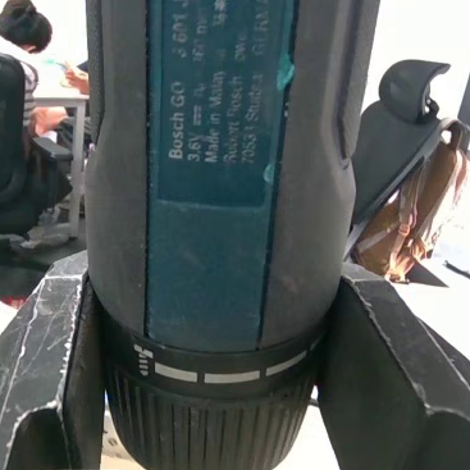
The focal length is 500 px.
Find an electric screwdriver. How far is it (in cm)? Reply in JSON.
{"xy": [231, 13], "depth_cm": 5.6}
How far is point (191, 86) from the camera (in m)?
0.058
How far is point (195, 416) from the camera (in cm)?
7.5
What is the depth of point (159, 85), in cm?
5.9
